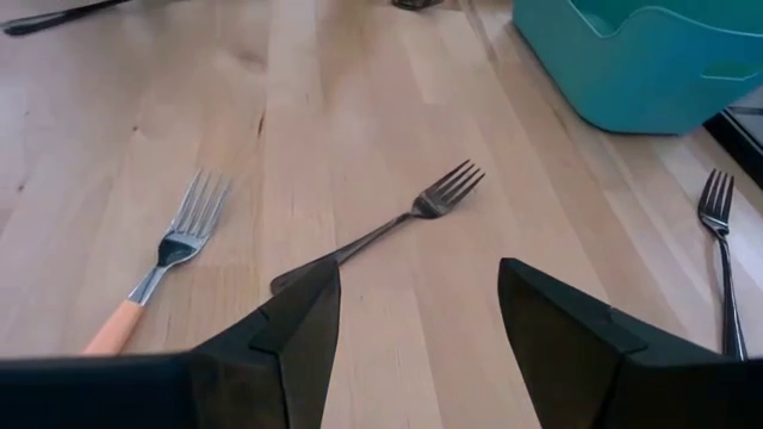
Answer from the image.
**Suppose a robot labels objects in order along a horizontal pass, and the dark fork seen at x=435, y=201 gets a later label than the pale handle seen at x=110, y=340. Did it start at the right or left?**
Left.

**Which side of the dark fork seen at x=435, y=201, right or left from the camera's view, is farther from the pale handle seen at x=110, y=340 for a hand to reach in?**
Right.

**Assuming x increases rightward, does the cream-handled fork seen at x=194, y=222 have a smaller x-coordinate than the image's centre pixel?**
Yes.

